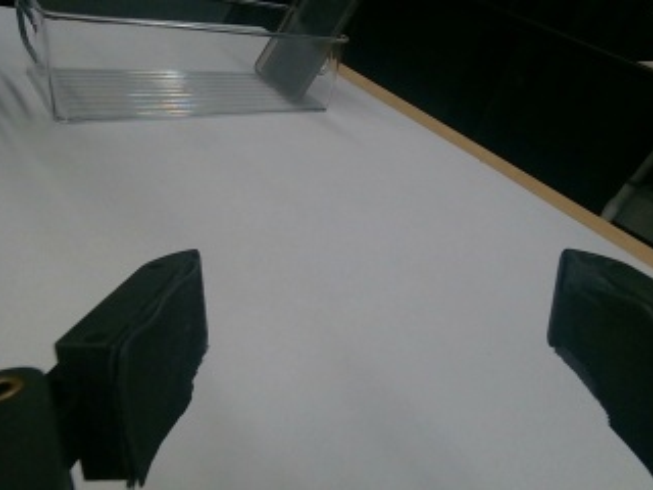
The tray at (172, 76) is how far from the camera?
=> about 0.343 meters
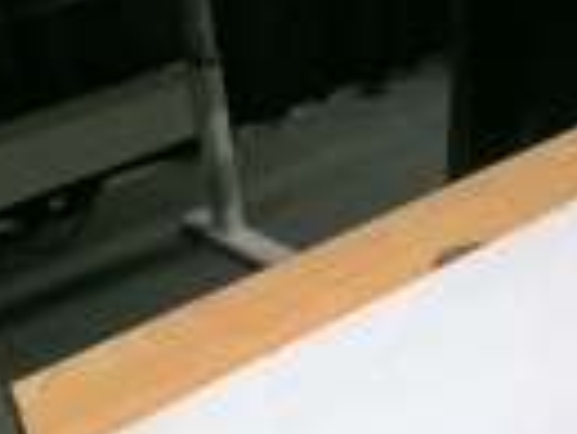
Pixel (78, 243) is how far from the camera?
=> about 2.100 meters
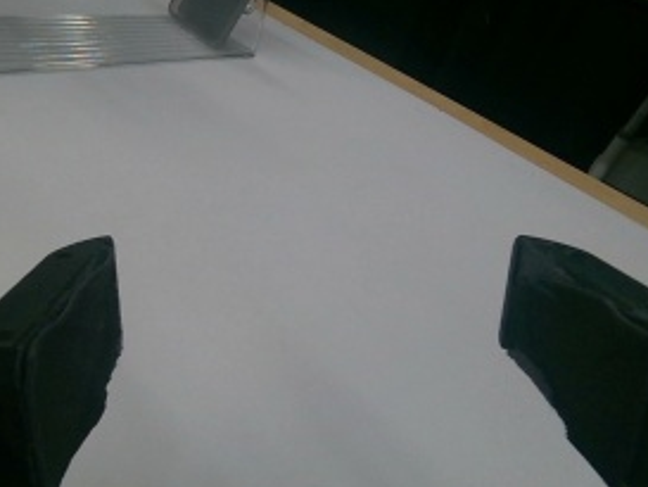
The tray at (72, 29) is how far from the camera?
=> about 0.321 meters
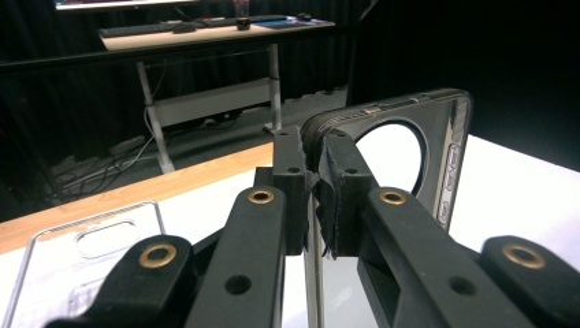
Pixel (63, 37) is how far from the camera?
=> about 1.520 meters
